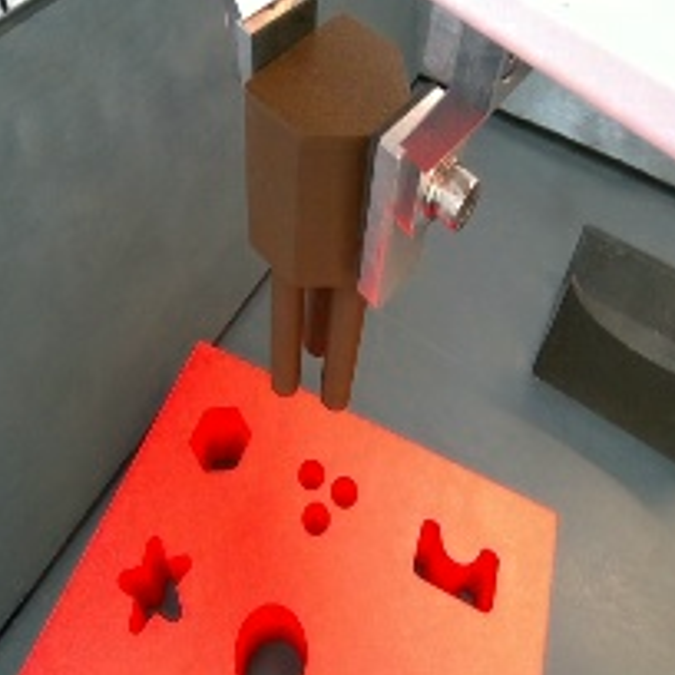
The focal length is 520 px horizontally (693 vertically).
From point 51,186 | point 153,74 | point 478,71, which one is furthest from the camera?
point 153,74

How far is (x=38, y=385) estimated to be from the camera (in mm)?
308

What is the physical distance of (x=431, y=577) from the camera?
0.308 m

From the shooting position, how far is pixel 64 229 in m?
0.322

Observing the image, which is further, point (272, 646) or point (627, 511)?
point (627, 511)

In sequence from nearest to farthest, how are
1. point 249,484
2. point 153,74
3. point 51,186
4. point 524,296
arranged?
point 249,484
point 51,186
point 153,74
point 524,296

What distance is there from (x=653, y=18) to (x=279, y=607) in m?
0.251

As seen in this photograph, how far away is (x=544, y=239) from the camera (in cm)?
47.6

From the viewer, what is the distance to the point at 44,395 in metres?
0.310

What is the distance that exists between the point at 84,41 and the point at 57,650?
28.5 cm

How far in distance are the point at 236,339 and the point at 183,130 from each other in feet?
0.416

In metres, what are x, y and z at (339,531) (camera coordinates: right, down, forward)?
(0.001, 0.079, 0.286)

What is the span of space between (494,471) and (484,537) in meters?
0.082

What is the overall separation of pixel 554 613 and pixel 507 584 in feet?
0.220

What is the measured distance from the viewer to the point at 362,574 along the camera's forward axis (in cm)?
27.5

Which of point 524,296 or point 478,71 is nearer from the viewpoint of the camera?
point 478,71

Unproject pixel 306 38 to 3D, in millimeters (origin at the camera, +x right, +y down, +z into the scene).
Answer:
(-9, -62, 139)

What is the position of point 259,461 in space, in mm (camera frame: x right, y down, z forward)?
(-46, 54, 302)

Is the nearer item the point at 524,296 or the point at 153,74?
the point at 153,74

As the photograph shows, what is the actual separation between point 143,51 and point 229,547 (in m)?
0.271

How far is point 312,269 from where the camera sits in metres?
0.140

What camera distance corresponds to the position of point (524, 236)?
477 millimetres

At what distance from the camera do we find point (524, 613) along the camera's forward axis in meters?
0.272
